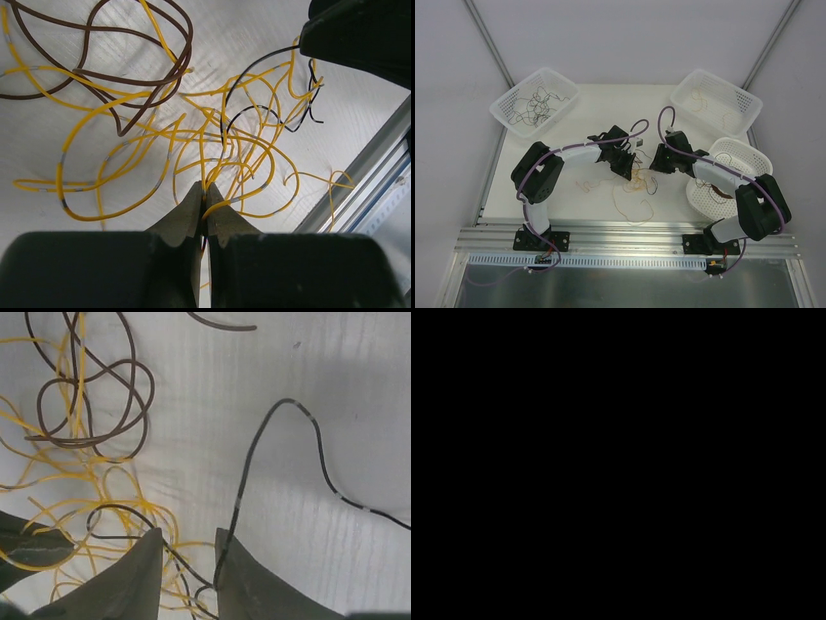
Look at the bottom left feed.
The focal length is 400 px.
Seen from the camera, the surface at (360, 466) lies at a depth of 6.7 in.
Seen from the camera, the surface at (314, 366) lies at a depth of 6.6 in.
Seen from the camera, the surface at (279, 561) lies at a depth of 7.9 in.
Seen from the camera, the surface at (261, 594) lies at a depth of 3.3 in.
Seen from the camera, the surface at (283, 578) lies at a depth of 7.9 in.
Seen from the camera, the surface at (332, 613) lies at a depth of 2.9 in.
